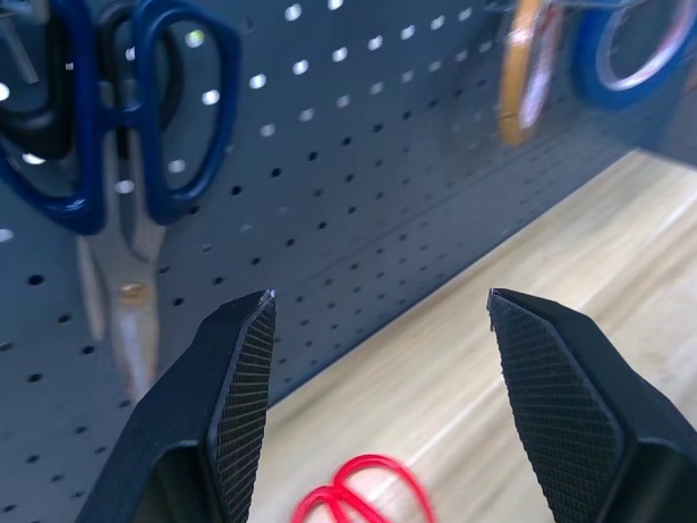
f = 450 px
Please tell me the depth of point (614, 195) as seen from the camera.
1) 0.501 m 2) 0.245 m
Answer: 1
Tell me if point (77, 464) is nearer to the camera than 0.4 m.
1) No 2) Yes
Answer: 2
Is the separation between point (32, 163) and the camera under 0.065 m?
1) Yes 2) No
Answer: 2
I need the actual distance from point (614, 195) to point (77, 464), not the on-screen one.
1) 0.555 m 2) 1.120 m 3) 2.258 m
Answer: 1
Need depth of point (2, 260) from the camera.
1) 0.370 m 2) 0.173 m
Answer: 2
